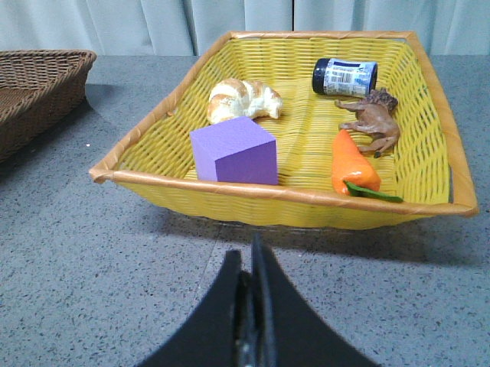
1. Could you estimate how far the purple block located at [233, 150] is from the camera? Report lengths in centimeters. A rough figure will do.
32
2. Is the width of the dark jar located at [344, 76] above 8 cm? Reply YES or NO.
NO
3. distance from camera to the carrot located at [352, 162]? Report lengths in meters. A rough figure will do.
0.33
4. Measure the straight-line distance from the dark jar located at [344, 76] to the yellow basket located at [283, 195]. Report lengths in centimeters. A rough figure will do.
28
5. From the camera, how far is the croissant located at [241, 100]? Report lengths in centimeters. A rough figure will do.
46
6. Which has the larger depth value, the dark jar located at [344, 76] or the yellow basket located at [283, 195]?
dark jar
